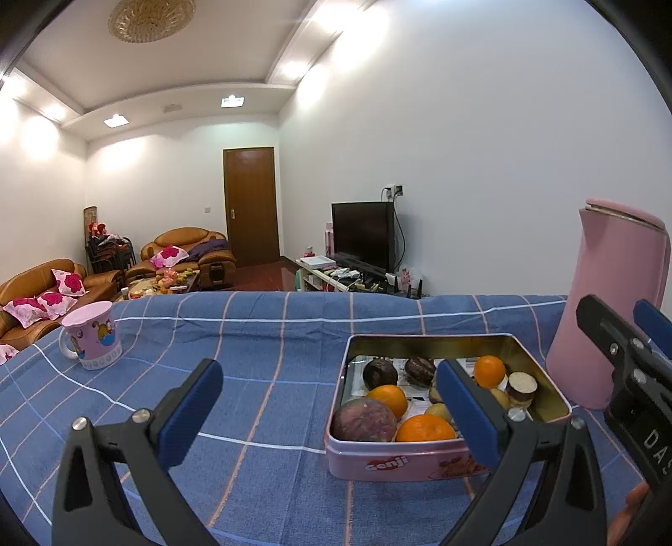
How much extra distance from the camera does the surface at (260, 97) have compared with the surface at (329, 368)?
=> About 9.1 feet
Between the surface at (455, 84) and the surface at (341, 360), how far is it?
=> About 4.8 feet
What depth would a depth sensor at the camera report for the surface at (402, 173)?
=> About 4.9 feet
How much distance separates the camera from the surface at (341, 360)?
=> About 1.0 feet
